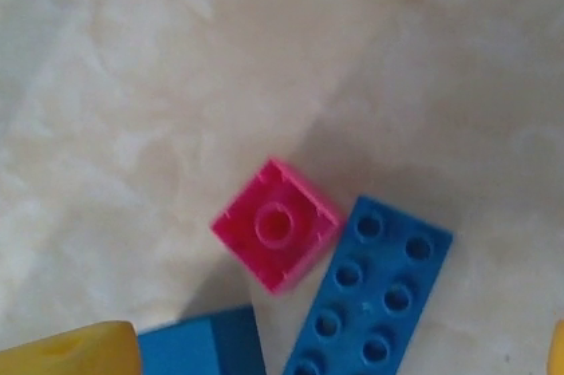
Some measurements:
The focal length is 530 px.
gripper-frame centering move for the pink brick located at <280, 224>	0.020 metres left; 0.023 metres down.
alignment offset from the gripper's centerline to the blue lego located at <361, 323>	0.005 metres right; 0.043 metres down.
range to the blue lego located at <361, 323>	0.158 metres.
